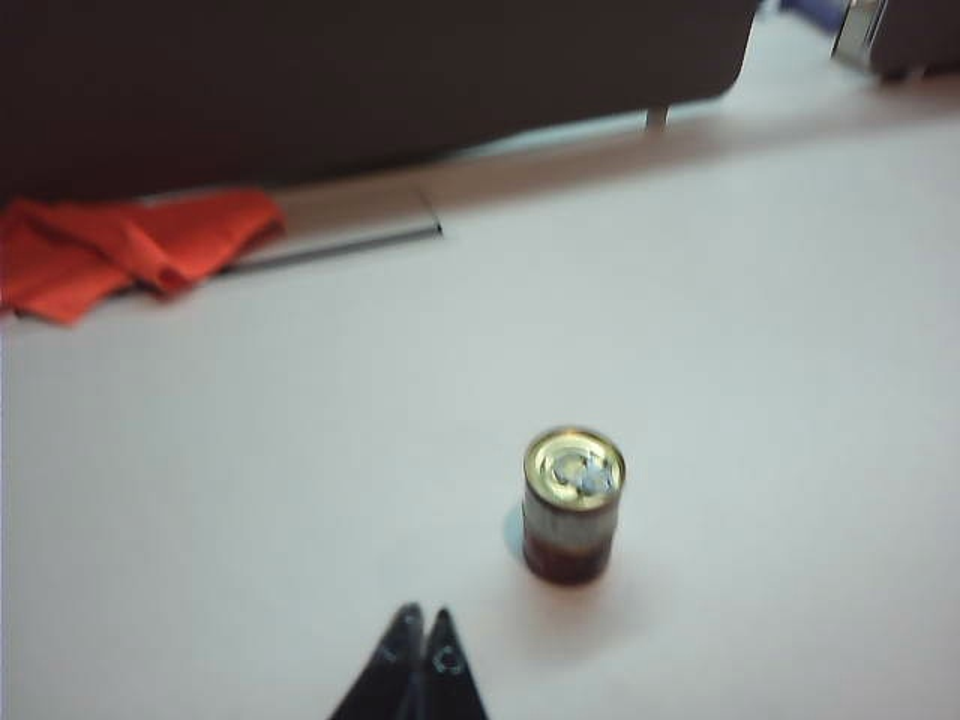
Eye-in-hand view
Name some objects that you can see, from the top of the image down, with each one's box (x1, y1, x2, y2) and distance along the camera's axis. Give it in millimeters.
red cloth: [0, 190, 284, 324]; 600 mm
small metal can: [524, 428, 626, 584]; 350 mm

